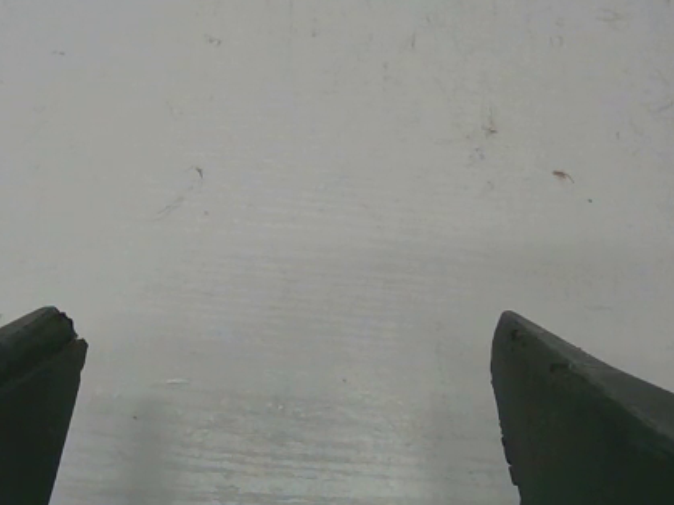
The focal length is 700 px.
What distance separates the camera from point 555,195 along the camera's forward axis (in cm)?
22.1

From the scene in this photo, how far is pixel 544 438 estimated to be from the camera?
12.0cm

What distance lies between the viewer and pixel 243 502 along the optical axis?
17.6 centimetres

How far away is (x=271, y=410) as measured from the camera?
18.7cm

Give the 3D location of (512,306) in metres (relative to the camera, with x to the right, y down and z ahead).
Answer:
(0.050, 0.016, 0.204)

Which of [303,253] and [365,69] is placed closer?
[303,253]

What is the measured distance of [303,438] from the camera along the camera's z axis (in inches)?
7.27

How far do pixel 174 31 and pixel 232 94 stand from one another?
0.119 feet

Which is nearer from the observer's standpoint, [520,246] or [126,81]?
[520,246]

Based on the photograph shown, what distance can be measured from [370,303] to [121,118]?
10.4cm

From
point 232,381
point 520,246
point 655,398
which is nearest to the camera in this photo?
point 655,398

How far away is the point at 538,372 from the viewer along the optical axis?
4.87 inches

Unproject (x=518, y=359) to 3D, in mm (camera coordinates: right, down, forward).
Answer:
(34, 20, 134)

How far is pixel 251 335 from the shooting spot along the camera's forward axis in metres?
0.20

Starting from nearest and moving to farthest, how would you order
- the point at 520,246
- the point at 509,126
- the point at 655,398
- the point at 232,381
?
the point at 655,398 < the point at 232,381 < the point at 520,246 < the point at 509,126

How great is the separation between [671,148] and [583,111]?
0.03 metres

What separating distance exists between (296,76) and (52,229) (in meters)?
0.10

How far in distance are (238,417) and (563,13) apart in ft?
0.61

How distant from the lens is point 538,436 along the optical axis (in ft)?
0.41

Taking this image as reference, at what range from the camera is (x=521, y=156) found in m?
0.23

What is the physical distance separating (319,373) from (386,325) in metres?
0.02

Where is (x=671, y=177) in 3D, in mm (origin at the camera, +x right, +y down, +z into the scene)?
(106, -24, 226)
